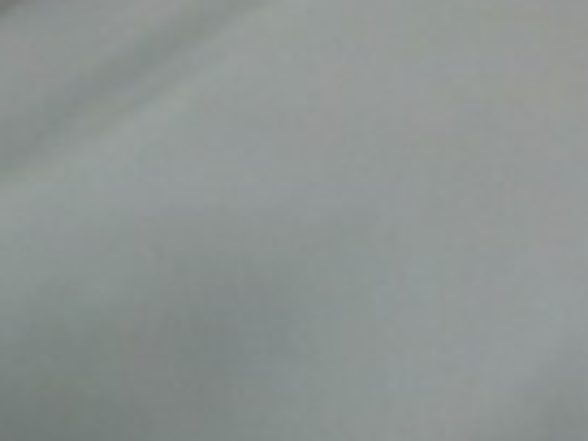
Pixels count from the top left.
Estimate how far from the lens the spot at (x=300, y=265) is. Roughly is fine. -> 7 inches, roughly.
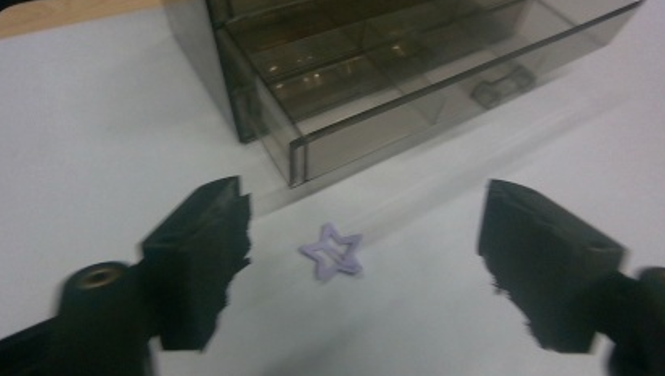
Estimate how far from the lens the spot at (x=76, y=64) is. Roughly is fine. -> 9 inches, roughly.
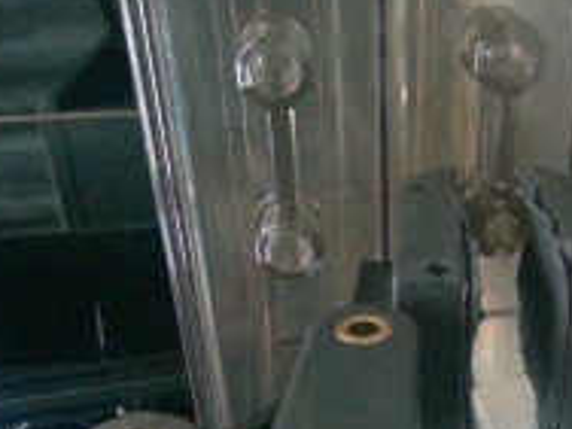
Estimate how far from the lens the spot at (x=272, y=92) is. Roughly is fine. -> 3 inches, roughly.
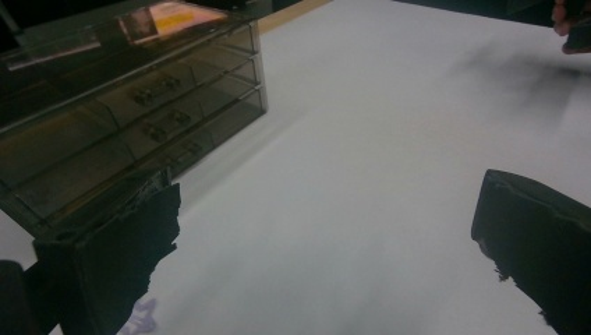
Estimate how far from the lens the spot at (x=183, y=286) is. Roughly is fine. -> 8 inches, roughly.
